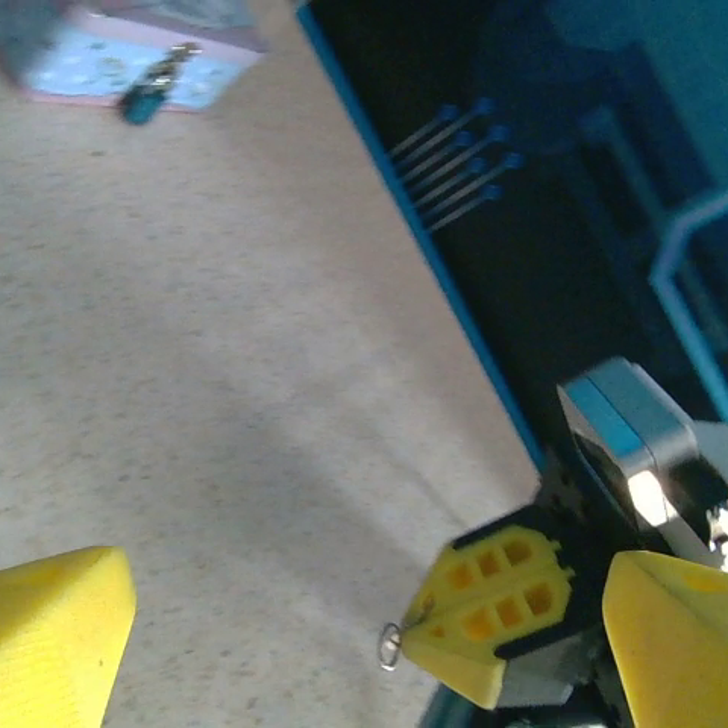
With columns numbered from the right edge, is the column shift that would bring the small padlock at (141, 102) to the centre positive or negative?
Negative
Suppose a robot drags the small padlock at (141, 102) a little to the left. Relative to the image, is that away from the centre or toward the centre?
Away from the centre
